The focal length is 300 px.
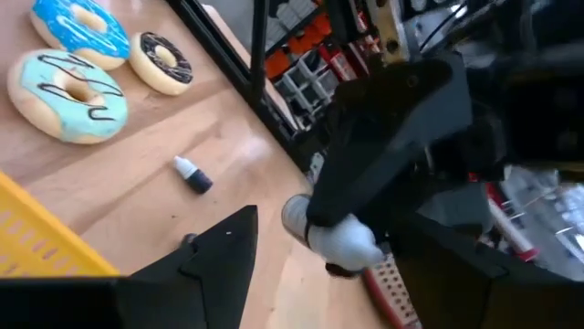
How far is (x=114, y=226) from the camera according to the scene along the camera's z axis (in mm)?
233

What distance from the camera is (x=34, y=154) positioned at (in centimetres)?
21.2

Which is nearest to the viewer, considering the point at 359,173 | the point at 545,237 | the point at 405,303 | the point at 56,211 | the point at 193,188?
the point at 359,173

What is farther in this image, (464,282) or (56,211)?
(56,211)

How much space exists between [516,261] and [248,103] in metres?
0.522

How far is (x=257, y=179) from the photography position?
1.463 feet

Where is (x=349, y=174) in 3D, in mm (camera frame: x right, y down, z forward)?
(20, 3, 105)

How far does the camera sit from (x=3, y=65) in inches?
8.93

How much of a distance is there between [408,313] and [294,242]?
0.242 metres

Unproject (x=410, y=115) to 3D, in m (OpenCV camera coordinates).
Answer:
(0.043, -0.019, 0.109)

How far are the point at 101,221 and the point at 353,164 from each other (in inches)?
8.31

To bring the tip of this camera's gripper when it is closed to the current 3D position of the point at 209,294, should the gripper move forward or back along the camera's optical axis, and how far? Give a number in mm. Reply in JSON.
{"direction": "back", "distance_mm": 47}

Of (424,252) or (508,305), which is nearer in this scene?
(508,305)

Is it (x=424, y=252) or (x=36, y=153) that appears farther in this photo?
(x=36, y=153)

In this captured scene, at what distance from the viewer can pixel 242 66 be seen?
55.6 centimetres

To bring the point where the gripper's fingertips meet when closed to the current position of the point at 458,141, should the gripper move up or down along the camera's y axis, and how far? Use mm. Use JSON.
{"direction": "up", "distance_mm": 31}

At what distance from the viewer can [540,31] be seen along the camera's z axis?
0.158 meters

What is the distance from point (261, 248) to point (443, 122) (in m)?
0.296

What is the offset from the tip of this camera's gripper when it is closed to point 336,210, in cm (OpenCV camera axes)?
(0.3, -0.4, -1.3)

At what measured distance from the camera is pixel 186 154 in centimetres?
34.5

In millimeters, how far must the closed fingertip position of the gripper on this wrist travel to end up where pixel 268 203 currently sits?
331

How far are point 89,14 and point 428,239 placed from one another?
36.2 cm

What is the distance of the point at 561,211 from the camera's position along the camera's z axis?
4.195 metres

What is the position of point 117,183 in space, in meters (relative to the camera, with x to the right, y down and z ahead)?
(-0.153, 0.014, 0.254)

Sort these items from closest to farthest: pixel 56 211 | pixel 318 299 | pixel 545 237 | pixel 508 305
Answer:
pixel 508 305 < pixel 56 211 < pixel 318 299 < pixel 545 237

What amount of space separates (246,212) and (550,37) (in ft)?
0.597

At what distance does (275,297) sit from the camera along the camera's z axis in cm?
34.0
